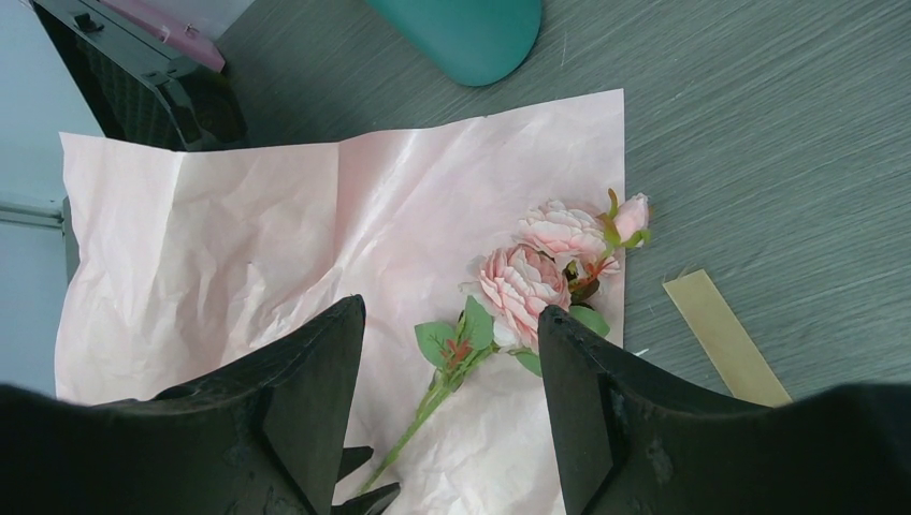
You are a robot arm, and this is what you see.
(1) If the picture were rotated 270 degrees clockwise, would the green flower stem seen at 437,394 appear above or below the wooden block seen at 732,351?
Solution: Below
(2) If this picture were rotated 180 degrees, would the wooden block seen at 732,351 end up to the right or left of the green flower stem seen at 437,394?
Solution: Left
